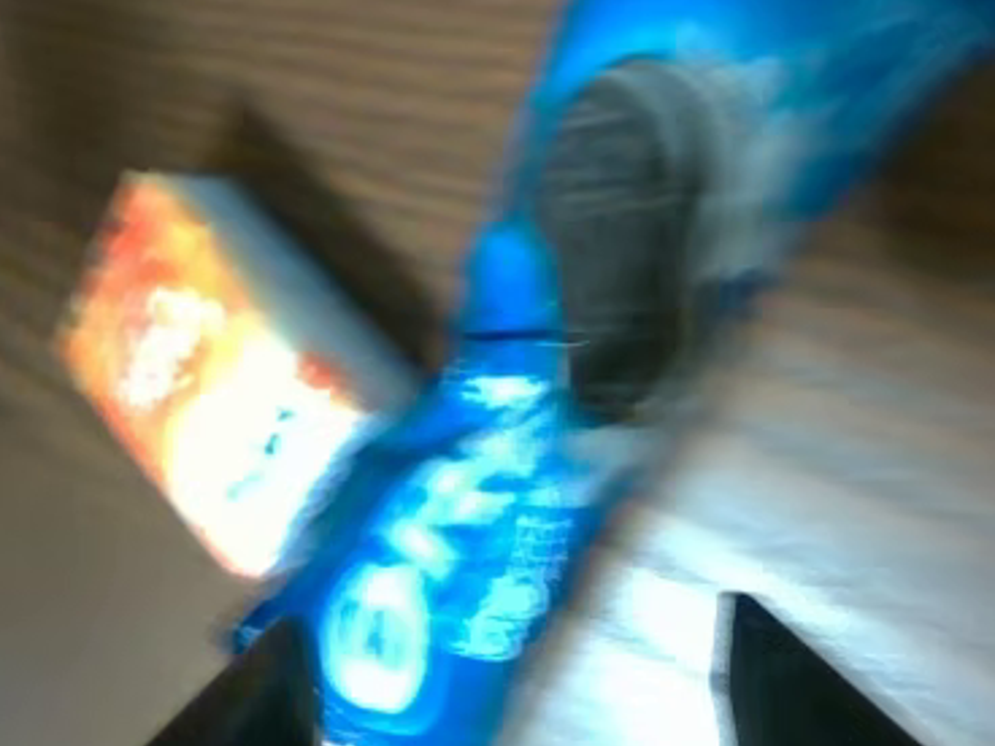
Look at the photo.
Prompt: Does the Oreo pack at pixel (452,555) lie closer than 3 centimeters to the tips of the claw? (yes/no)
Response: No.

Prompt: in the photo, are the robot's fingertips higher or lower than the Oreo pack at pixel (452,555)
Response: Lower.

